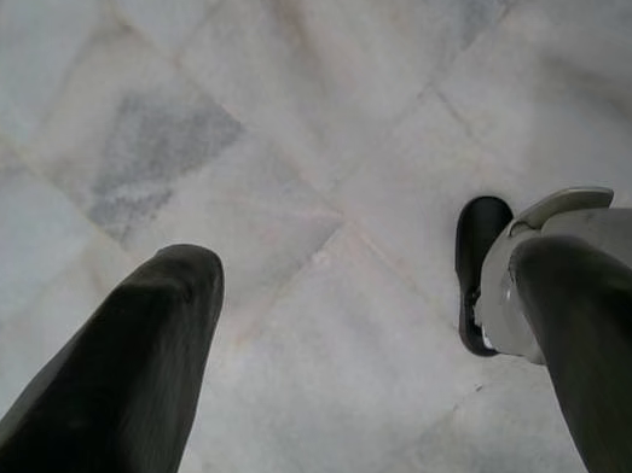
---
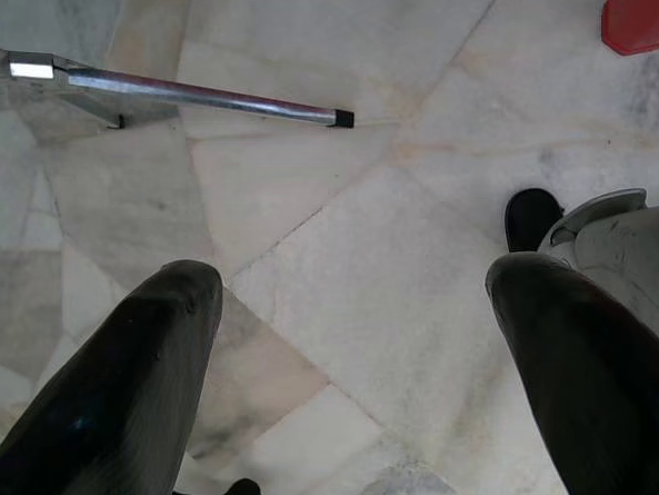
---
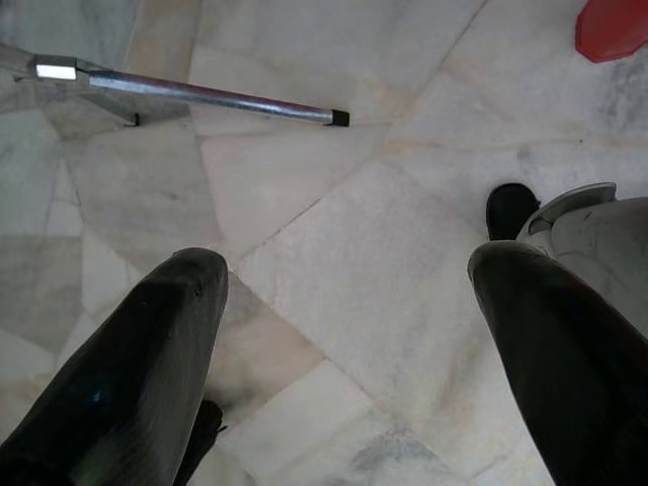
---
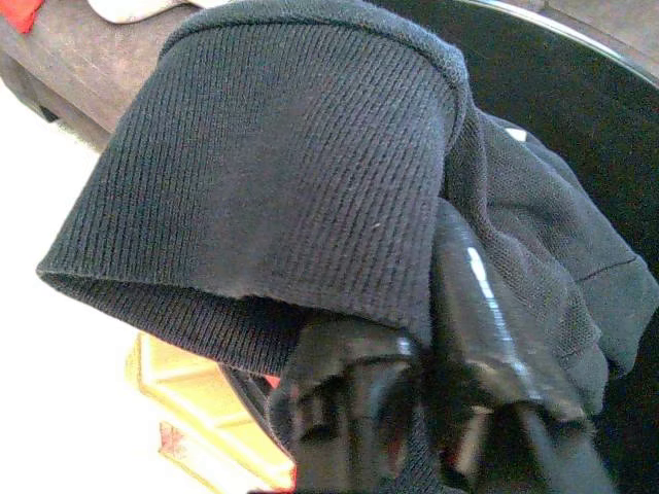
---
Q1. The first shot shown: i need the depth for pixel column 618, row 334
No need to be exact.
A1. ~67 millimetres

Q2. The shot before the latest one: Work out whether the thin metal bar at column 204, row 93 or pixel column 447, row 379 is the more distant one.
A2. pixel column 447, row 379

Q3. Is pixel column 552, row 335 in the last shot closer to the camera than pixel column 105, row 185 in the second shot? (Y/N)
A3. Y

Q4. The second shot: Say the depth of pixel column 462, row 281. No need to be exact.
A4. ~625 millimetres

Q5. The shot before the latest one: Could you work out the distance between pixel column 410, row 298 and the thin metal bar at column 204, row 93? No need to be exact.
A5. ~414 millimetres

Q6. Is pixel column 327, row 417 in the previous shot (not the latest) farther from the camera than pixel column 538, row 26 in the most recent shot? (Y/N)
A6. Y

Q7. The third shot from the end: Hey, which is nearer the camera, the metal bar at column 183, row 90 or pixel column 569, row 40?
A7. the metal bar at column 183, row 90

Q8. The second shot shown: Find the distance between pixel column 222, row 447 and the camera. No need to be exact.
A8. ~770 millimetres

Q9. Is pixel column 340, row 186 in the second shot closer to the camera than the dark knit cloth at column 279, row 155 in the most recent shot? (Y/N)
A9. N

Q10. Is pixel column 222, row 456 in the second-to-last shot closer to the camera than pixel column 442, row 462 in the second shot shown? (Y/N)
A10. N

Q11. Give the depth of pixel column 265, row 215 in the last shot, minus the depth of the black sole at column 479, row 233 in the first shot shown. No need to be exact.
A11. -491 millimetres

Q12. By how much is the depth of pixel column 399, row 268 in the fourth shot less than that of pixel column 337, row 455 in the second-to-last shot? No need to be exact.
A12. 653 millimetres

